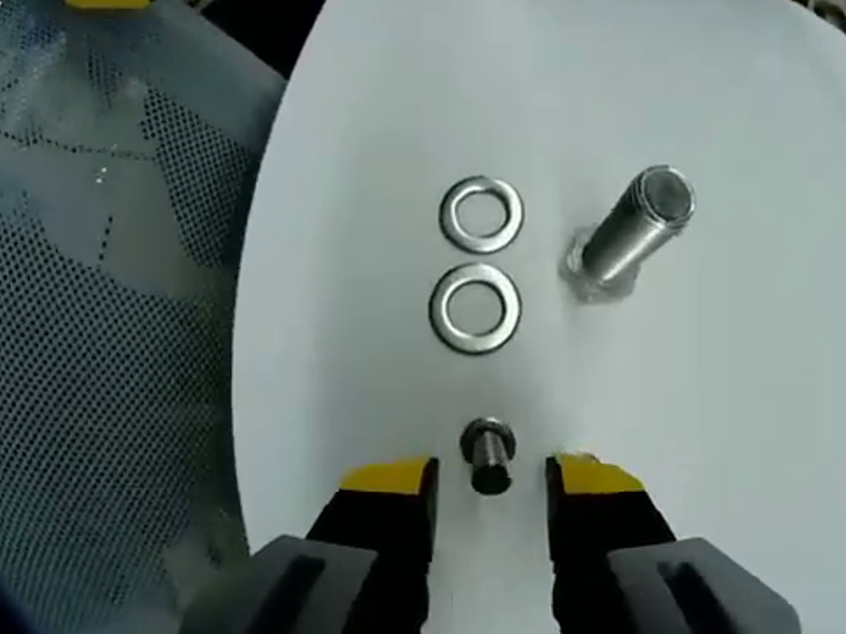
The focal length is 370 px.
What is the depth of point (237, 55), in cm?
15.8
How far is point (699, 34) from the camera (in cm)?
20.0
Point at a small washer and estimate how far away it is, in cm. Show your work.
Pixel: (476, 185)
Edge pixels: (441, 215), (522, 215)
Span in pixels = 522 - 441 = 81 px
Real span ≈ 3.6 cm
Depth = focal length * real span / span in pixels = 370 * 3.6 / 81 = 16.4 cm
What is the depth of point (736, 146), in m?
0.175
